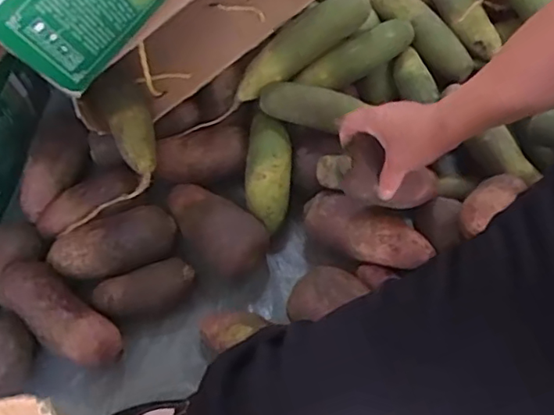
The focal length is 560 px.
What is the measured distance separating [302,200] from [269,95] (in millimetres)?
146

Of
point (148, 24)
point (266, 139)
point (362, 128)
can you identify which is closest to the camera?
point (362, 128)

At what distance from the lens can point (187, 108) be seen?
0.82 meters

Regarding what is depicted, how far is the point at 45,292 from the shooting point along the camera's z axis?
0.66m

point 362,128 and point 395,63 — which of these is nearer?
point 362,128

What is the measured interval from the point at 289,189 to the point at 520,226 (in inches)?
17.56

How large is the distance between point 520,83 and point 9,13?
1.565 feet

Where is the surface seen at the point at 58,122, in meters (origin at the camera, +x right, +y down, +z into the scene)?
(-0.329, -0.128, 0.856)

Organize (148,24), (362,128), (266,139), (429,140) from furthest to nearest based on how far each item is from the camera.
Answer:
(266,139), (148,24), (362,128), (429,140)

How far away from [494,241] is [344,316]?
0.338ft

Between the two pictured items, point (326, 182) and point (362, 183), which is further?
point (326, 182)

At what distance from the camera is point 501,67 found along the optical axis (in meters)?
0.46

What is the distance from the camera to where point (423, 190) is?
2.132 ft

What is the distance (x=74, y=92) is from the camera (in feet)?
2.15

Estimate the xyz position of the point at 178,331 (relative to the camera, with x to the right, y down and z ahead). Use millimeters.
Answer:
(-121, 152, 701)

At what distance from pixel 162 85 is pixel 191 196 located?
175 millimetres

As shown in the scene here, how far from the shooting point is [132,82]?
2.674 feet

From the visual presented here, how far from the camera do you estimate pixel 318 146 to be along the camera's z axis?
0.76m

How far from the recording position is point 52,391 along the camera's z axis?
66.4 centimetres

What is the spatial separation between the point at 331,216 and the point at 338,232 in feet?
0.08

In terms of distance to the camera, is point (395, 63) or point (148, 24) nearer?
point (148, 24)

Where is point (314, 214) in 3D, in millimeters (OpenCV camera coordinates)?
(48, 9, 711)

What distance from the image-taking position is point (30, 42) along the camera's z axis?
0.58 meters
